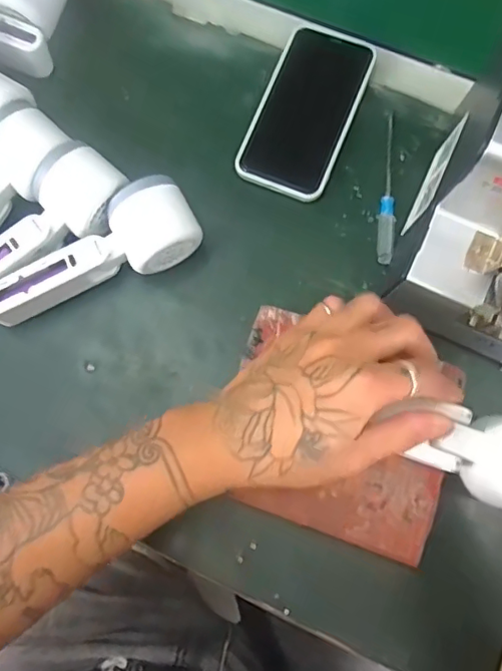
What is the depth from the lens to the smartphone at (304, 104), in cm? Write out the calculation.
Edge pixels: (340, 35), (274, 191)
Physical size across the view ≈ 13.7 cm
Apparent size = √((340 - 274)² + (191 - 35)²) = 169 px
Focal length ≈ 560 px
Distance from the camera = focal length · physical size / apparent size = 560 · 13.7 / 169 = 45.4 cm
